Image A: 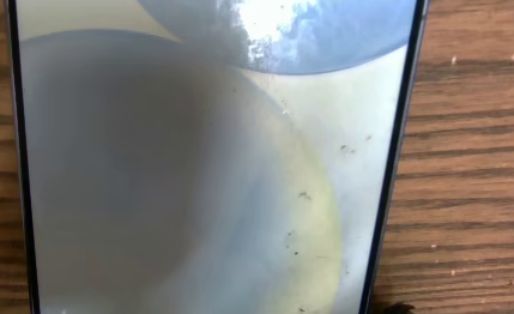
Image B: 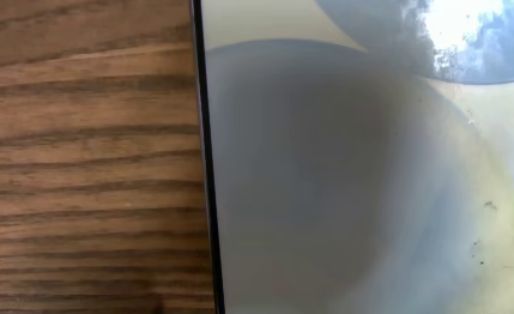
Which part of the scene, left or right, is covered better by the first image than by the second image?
Right.
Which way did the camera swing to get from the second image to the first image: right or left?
Right.
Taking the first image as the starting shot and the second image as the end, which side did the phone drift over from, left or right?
Left.
